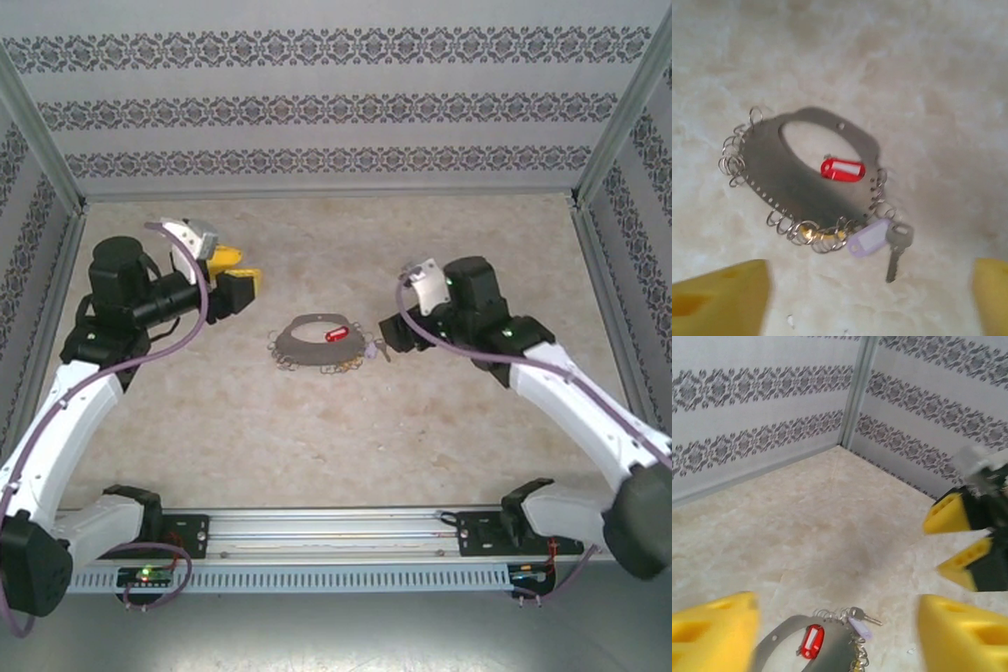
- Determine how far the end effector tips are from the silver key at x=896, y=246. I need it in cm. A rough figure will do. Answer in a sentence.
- From the fingertips, the distance to the silver key at x=896, y=246 comes to 18 cm.
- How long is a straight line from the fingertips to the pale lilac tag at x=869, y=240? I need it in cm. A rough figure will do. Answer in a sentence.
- The pale lilac tag at x=869, y=240 is located 18 cm from the end effector's fingertips.
